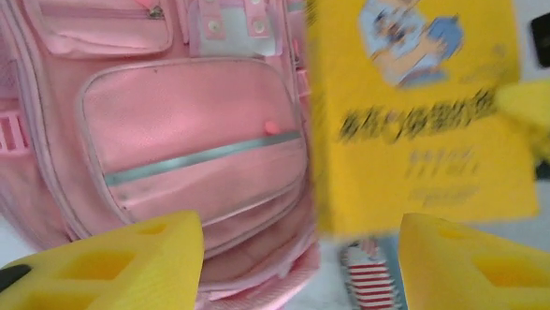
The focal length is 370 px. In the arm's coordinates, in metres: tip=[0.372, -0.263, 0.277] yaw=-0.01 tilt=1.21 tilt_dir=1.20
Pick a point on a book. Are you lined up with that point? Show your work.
Book: at (412, 72)
Where the gripper would land if lowered straight down: (72, 289)
Gap right in the image ≈ 0.098 m
Gap up in the image ≈ 0.112 m
Image right, in the arm's axes = (cos(yaw), sin(yaw)) = (cos(-0.01), sin(-0.01)) = (1.000, -0.010)
Image up, in the arm's axes = (-sin(yaw), cos(yaw)) = (0.010, 1.000)
Move = gap right × image right + gap up × image up = 0.098 × (1.000, -0.010) + 0.112 × (0.010, 1.000) = (0.099, 0.111) m
Goal = tip + move = (0.372, -0.263) + (0.099, 0.111) = (0.471, -0.152) m
Distance to move = √(0.099² + 0.111²) = 0.149 m
Lined up (within 0.02 m)? 0.149 ≥ 0.02, so no
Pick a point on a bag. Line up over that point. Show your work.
Bag: at (187, 110)
Where the gripper would land if lowered straight down: (72, 289)
Gap right in the image ≈ 0.047 m
Gap up in the image ≈ 0.149 m
Image right, in the arm's axes = (cos(yaw), sin(yaw)) = (cos(-0.01), sin(-0.01)) = (1.000, -0.010)
Image up, in the arm's axes = (-sin(yaw), cos(yaw)) = (0.010, 1.000)
Move = gap right × image right + gap up × image up = 0.047 × (1.000, -0.010) + 0.149 × (0.010, 1.000) = (0.048, 0.149) m
Goal = tip + move = (0.372, -0.263) + (0.048, 0.149) = (0.420, -0.114) m
Distance to move = √(0.048² + 0.149²) = 0.157 m
Lined up to begin with (within 0.02 m)? 0.157 ≥ 0.02, so no
